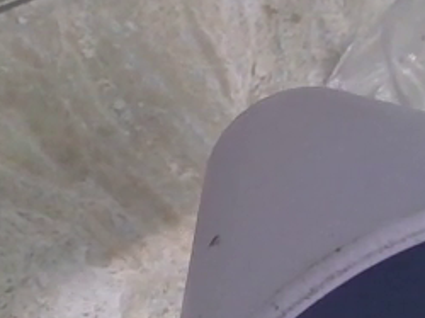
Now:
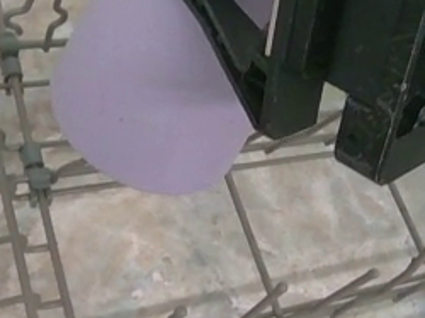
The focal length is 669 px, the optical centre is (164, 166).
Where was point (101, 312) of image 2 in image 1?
out of view
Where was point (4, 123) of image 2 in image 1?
out of view
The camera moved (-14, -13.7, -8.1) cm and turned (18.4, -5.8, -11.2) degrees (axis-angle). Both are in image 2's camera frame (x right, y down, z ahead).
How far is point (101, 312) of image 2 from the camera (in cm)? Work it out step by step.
Match in image 1: out of view, so can't triangulate
Depth ≈ 35.8 cm
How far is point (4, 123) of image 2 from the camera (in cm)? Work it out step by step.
Match in image 1: out of view, so can't triangulate
Depth ≈ 38.9 cm
